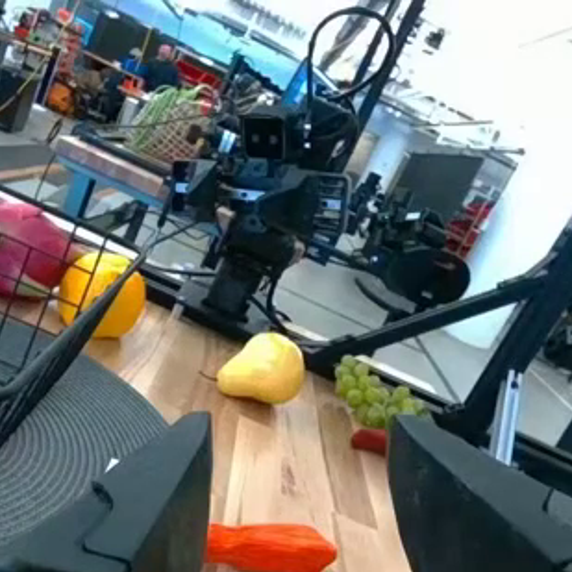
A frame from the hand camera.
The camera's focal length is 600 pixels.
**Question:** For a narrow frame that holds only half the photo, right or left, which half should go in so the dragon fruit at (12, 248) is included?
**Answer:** left

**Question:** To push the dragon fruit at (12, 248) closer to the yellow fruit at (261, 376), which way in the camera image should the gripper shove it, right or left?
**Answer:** right

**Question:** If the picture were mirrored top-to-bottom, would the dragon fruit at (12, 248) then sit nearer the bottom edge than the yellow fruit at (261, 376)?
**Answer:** yes

